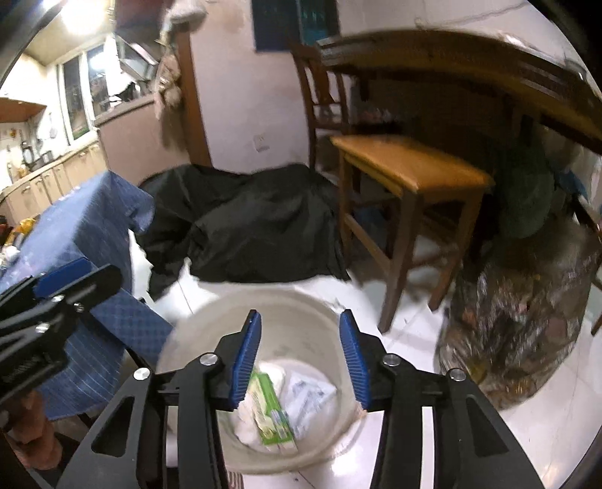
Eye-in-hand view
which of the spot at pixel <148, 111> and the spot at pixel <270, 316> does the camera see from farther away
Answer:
The spot at pixel <148, 111>
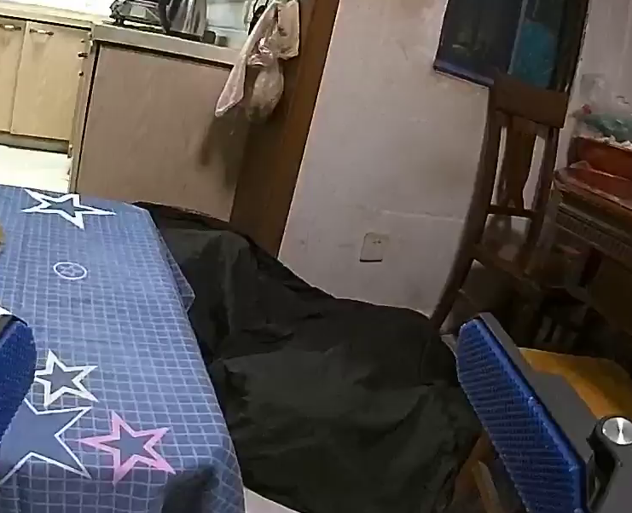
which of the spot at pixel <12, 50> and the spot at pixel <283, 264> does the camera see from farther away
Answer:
The spot at pixel <12, 50>
